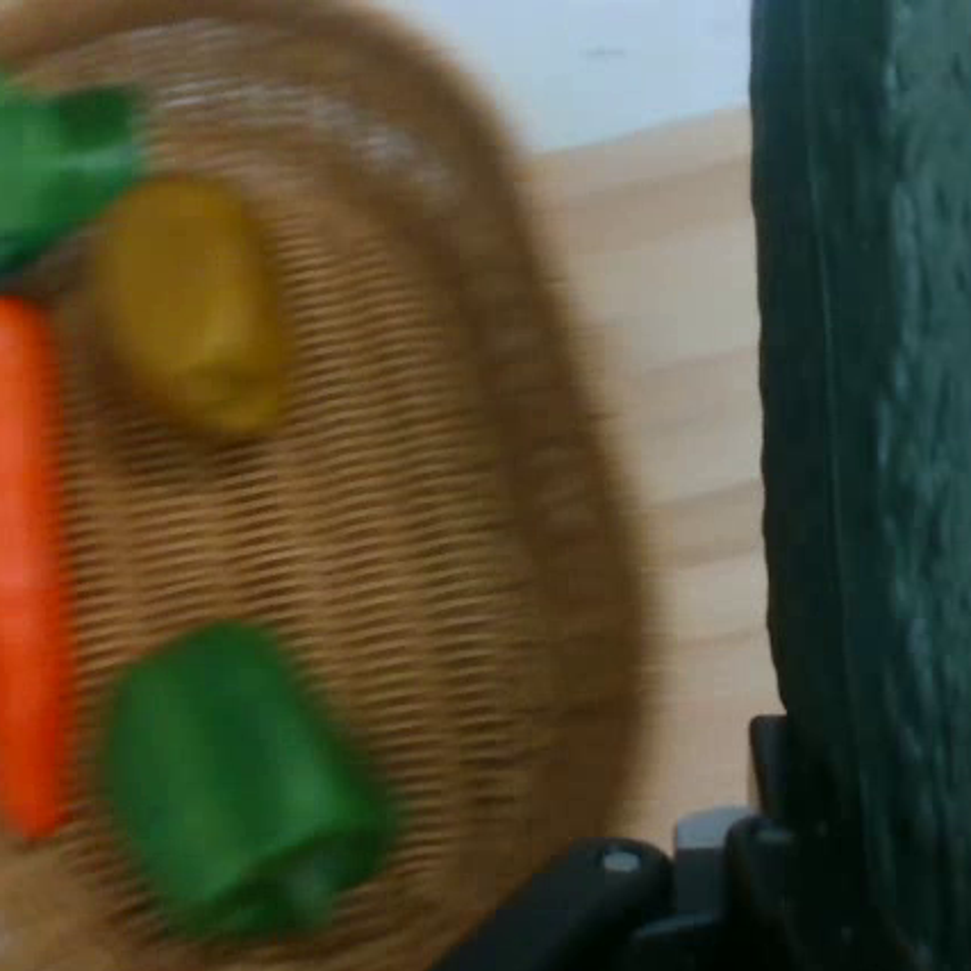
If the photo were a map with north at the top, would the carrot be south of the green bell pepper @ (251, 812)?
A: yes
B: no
B
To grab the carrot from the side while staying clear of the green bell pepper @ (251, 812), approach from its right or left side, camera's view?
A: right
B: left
B
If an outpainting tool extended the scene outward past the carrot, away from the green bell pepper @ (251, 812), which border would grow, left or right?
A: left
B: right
A
